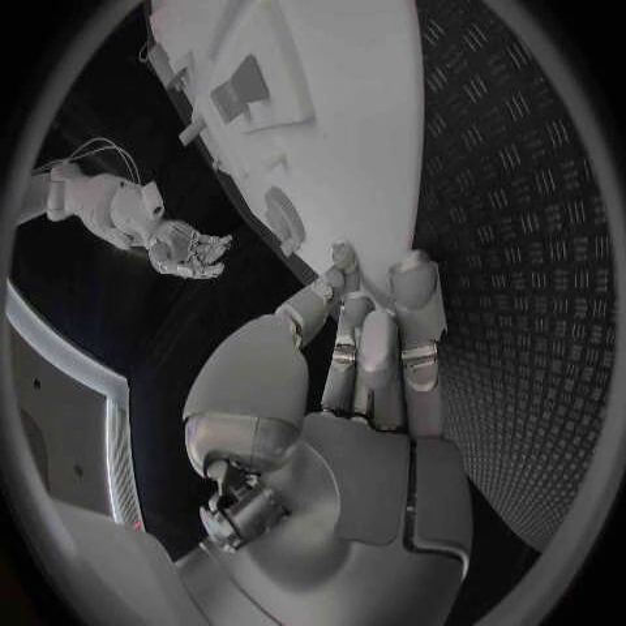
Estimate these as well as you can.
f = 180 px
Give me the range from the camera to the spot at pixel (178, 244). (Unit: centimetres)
The spot at pixel (178, 244) sits about 28.3 centimetres away.
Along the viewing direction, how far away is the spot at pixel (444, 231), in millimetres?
Approximately 64 millimetres.
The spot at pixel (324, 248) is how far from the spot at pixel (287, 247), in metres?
Around 0.061 metres, point to point.
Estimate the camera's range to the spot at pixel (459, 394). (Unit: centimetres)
That's 12.1 centimetres.
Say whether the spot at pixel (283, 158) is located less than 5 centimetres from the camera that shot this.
no
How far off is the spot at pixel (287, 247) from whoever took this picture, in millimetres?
That's 212 millimetres.
